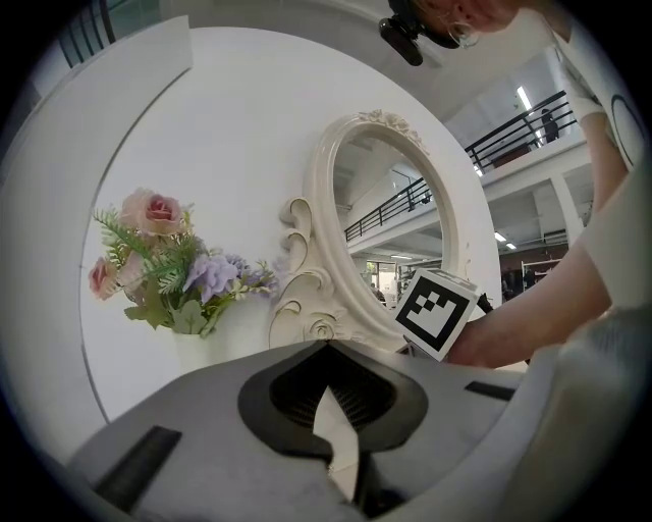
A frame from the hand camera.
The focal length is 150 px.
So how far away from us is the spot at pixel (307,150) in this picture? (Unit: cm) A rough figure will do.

33

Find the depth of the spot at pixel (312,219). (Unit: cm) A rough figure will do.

26

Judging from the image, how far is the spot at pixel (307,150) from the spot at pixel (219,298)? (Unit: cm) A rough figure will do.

37

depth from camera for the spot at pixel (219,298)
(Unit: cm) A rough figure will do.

14

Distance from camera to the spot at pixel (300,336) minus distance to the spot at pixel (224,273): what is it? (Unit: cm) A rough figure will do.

8

